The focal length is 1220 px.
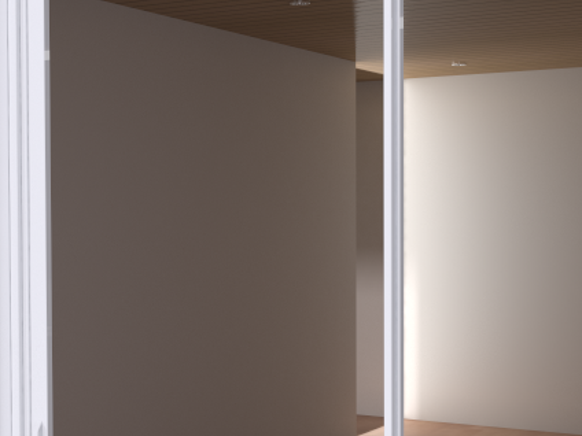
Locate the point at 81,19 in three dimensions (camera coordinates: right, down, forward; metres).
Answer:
(-1.01, -0.95, 5.82)

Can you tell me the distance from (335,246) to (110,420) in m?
2.71

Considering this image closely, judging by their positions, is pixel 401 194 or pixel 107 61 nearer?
pixel 401 194

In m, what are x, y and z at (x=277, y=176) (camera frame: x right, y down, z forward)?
(-0.08, -0.26, 7.58)

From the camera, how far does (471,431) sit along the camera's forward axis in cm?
921

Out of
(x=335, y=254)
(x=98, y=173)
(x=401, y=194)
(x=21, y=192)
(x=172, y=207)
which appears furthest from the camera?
(x=335, y=254)

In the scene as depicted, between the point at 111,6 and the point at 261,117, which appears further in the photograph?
the point at 261,117

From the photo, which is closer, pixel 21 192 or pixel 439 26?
pixel 21 192

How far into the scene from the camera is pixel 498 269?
9.38 meters

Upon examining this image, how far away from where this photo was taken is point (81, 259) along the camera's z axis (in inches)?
229

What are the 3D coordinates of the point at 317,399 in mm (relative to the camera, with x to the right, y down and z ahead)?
(175, 1204, 8065)

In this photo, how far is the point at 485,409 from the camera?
9435 millimetres

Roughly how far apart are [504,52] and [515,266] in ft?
6.11

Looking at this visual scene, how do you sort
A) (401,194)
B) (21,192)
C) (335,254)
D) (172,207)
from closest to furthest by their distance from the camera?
(401,194)
(21,192)
(172,207)
(335,254)

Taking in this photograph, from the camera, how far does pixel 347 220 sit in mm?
8483

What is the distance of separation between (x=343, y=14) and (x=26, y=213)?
3436 mm

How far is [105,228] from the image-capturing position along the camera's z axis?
5.98 m

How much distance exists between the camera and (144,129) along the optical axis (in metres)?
6.29

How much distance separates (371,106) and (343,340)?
2276 mm

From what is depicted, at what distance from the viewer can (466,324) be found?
31.2ft

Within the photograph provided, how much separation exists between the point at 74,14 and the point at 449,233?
4.55m

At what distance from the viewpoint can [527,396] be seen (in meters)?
9.28

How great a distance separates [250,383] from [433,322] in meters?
2.72
